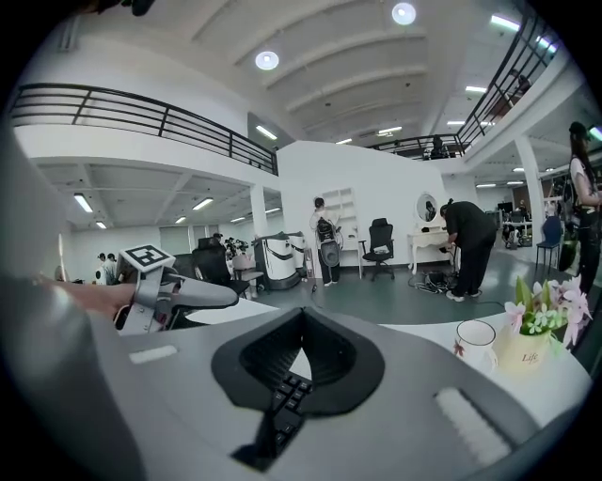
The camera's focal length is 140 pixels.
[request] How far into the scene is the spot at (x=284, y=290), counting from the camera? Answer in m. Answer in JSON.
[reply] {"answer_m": 2.579}
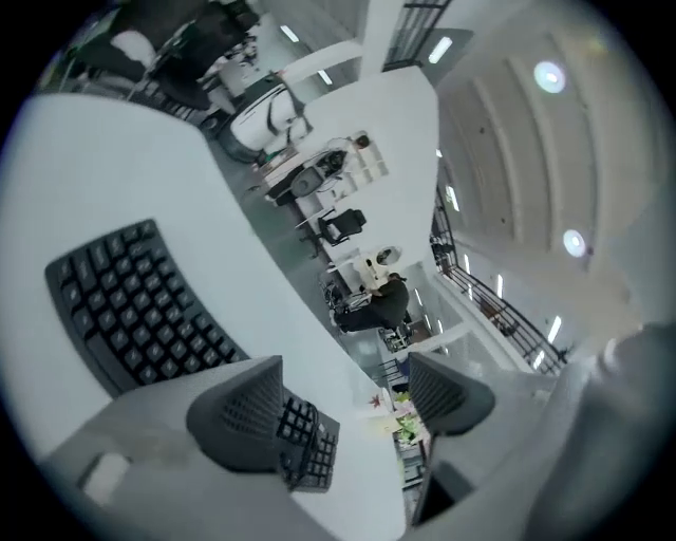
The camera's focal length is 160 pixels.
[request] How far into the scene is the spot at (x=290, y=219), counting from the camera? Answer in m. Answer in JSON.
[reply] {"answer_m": 2.587}
